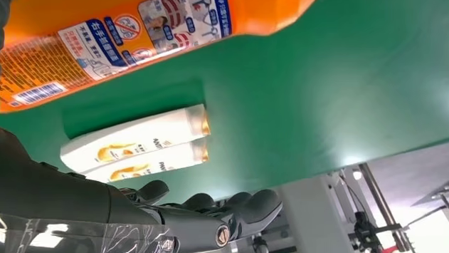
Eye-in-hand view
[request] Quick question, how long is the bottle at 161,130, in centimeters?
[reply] 18.9 centimeters.
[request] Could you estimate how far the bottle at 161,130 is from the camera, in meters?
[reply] 0.373 meters.
